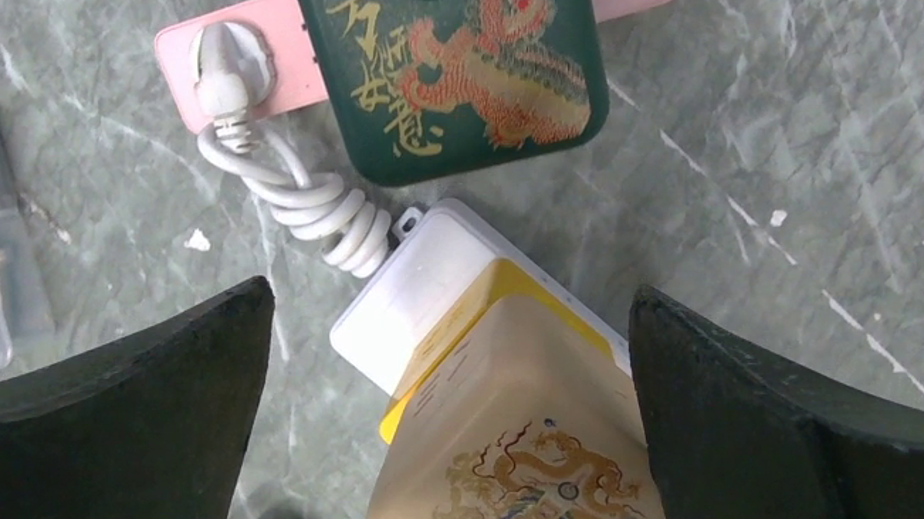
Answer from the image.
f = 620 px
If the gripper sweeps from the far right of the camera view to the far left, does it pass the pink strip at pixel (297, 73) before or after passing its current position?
After
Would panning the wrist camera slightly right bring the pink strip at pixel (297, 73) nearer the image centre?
No
